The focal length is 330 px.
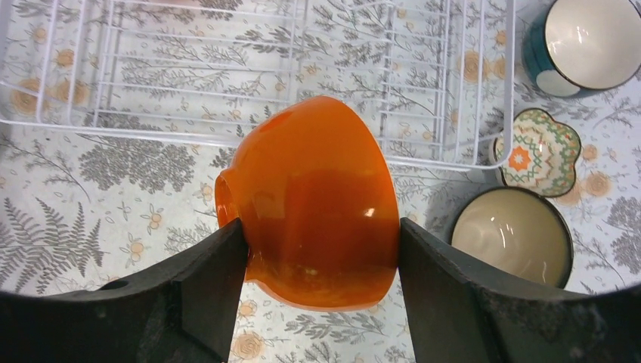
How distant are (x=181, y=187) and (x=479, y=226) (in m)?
0.328

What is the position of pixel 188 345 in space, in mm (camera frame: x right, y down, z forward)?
(-35, 42, 84)

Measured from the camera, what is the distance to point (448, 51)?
1.268 ft

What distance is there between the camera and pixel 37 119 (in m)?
0.345

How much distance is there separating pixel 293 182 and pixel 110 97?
1.081 ft

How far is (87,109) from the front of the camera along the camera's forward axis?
1.151 ft

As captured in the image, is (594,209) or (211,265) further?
(594,209)

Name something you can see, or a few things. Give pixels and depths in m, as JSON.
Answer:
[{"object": "flower-shaped dish", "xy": [540, 151], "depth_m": 0.360}, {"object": "teal bowl", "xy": [586, 41], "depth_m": 0.364}, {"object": "bright orange bowl", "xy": [317, 193], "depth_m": 0.126}, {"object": "cream bowl", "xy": [514, 235], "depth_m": 0.339}]

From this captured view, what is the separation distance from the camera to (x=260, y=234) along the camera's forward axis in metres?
0.134

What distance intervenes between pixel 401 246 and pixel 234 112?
0.282 m

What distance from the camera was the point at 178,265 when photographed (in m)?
0.091

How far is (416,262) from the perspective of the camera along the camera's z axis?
0.116 m

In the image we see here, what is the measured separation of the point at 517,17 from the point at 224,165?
396mm

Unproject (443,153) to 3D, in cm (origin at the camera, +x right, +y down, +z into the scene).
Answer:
(13.8, -3.6, 37.7)

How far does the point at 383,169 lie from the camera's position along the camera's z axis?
0.425 feet

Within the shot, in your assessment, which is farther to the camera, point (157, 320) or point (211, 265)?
point (211, 265)

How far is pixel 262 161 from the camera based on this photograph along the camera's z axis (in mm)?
136

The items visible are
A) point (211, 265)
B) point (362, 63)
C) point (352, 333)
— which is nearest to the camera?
point (211, 265)
